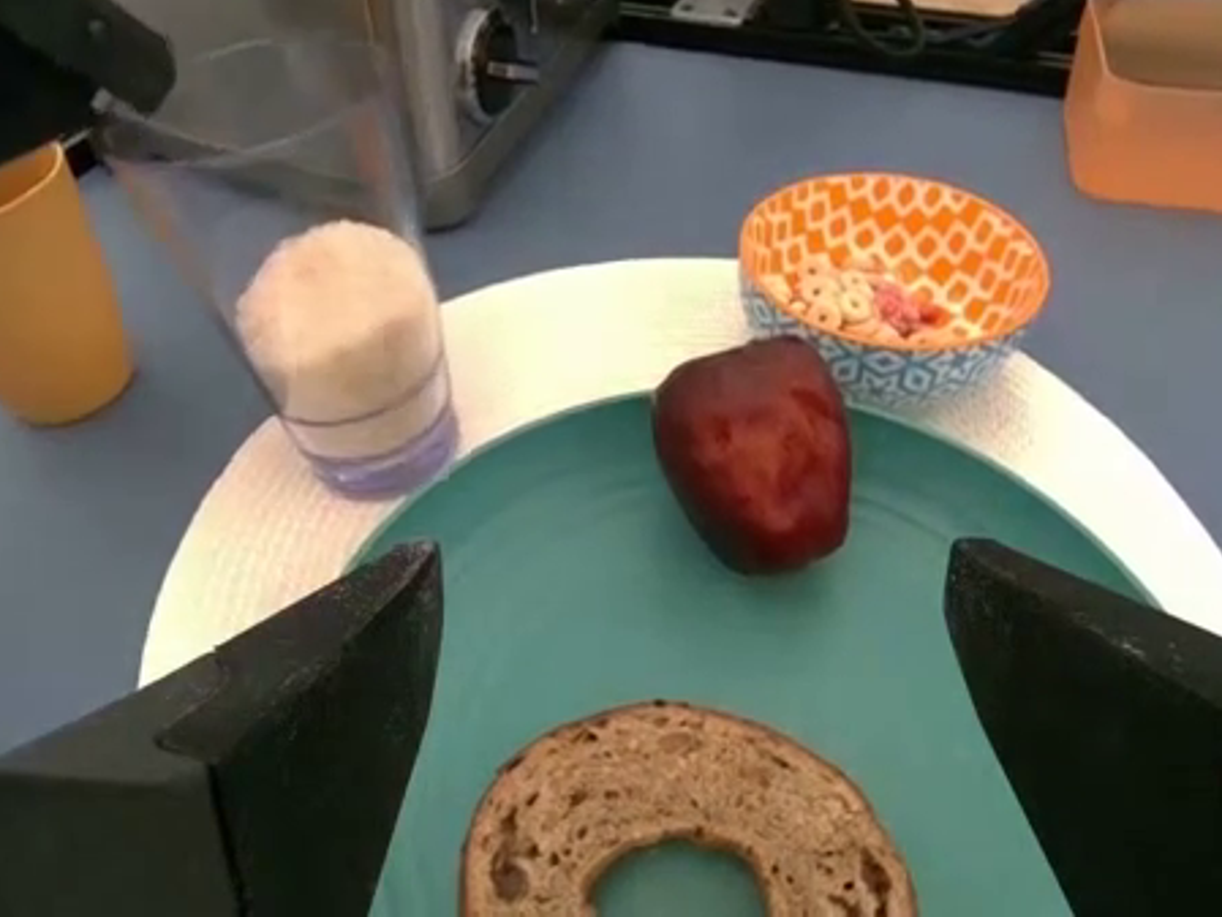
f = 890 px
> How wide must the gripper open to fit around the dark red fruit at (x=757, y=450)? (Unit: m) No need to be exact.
about 0.06 m
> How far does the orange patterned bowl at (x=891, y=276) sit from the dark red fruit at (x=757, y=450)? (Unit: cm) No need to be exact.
about 19 cm
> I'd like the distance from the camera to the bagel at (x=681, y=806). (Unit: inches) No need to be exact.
about 9 in
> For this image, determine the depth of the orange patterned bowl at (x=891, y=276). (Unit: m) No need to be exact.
about 0.41 m
